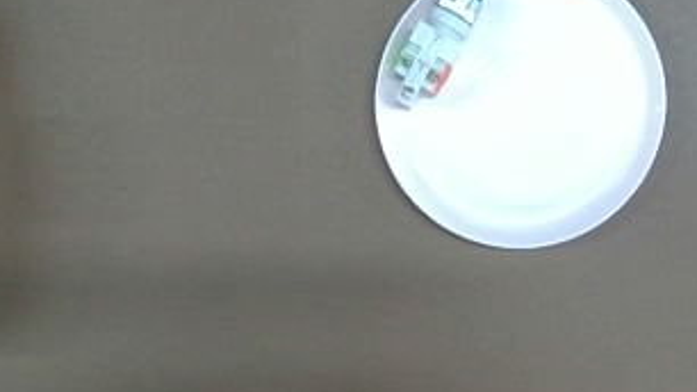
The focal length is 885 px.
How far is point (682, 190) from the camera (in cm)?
58.5
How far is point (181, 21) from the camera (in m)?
0.580
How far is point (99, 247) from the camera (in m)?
0.596
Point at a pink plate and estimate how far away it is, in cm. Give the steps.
Pixel: (559, 140)
Opposite edges: (374, 102), (666, 102)
Span in pixels = 666 − 374 = 292 px
True span ≈ 18.9 cm
Depth = focal length × true span / span in pixels = 885 × 18.9 / 292 = 57.3 cm
